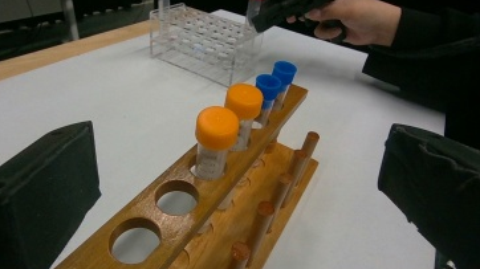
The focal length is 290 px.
In three-dimensional space, how far apart are the wooden test-tube rack @ x=190, y=257 and the chunky orange screw cap @ x=218, y=126 in mm? Leave out the unit.
110

Which is farther away in this picture, the wooden test-tube rack or the chunky orange screw cap @ x=218, y=126?
wooden test-tube rack

Planning a pinch grasp on the chunky orange screw cap @ x=218, y=126: how wide is it in mm? Leave out the unit.
20

